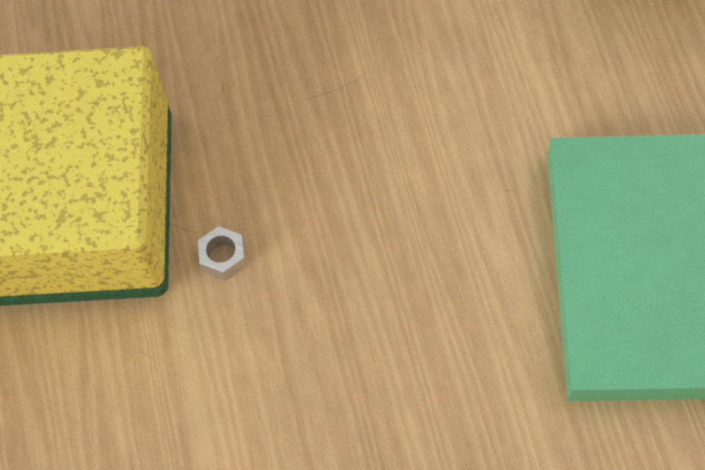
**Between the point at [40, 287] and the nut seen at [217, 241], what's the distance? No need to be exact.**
52 mm

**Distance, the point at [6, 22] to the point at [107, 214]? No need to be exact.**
108 mm

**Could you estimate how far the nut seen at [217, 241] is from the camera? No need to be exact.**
363 mm

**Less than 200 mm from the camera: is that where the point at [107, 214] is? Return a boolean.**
False

